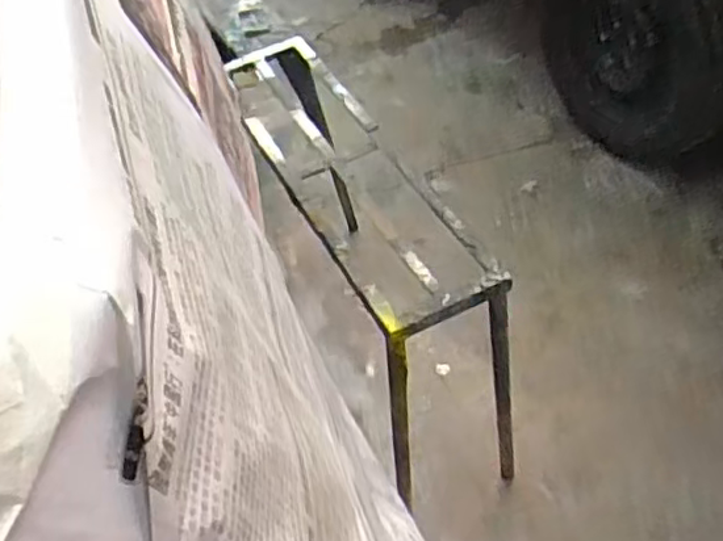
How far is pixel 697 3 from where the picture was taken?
1779mm

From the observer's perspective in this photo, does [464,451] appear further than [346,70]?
No

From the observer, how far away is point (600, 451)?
160.1 cm

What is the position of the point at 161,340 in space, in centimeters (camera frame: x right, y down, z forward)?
(-5.8, 2.0, 22.4)

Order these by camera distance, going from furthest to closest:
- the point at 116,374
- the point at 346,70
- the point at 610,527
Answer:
1. the point at 346,70
2. the point at 610,527
3. the point at 116,374

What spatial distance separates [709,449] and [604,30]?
44.99 inches

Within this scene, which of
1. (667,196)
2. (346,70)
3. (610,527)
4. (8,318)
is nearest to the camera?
(8,318)

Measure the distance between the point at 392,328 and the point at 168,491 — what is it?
2.935 ft

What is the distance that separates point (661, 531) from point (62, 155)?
153.9cm

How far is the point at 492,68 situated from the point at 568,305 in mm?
990

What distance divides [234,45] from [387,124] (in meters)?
0.572

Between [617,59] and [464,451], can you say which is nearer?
[464,451]

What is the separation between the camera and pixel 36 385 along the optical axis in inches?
6.81

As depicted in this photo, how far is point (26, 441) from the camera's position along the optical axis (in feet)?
0.553

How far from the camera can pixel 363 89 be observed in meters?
2.621

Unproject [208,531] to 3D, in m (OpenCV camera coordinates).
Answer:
(-0.045, 0.076, 0.225)

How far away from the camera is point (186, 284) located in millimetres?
271

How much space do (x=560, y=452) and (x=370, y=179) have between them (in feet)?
3.190

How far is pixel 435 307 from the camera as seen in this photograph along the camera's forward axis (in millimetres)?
1120

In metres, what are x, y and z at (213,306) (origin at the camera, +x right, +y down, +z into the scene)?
(-0.055, 0.014, 0.289)

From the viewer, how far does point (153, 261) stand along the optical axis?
0.793ft

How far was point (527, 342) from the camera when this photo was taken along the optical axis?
1.858 m

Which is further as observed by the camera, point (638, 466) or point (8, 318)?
point (638, 466)
